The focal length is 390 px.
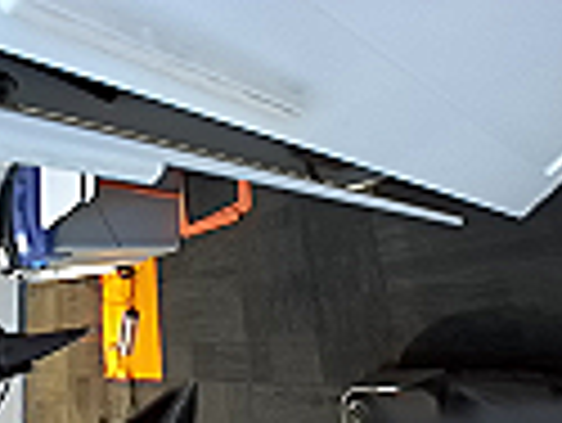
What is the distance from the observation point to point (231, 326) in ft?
5.279

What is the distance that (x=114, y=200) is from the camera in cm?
164.7

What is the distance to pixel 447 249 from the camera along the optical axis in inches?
42.89

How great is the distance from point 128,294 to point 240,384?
0.998 m

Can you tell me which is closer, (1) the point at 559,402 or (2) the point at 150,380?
(1) the point at 559,402

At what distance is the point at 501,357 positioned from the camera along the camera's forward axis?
977 mm

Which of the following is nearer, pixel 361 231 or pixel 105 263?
pixel 361 231

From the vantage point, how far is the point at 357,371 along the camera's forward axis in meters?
1.216

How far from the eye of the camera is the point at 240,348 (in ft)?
5.123

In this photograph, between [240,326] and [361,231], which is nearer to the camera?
[361,231]

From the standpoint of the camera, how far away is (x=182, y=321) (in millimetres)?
1841

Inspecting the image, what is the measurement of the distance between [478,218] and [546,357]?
0.349 metres

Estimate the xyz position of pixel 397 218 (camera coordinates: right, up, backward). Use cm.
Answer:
(34.0, -2.0, -117.5)

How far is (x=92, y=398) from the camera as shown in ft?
7.909

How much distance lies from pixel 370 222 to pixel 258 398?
31.22 inches

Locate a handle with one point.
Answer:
[159, 56]

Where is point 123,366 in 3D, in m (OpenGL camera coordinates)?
(-0.895, -0.883, -2.163)

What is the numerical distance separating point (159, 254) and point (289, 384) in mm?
966
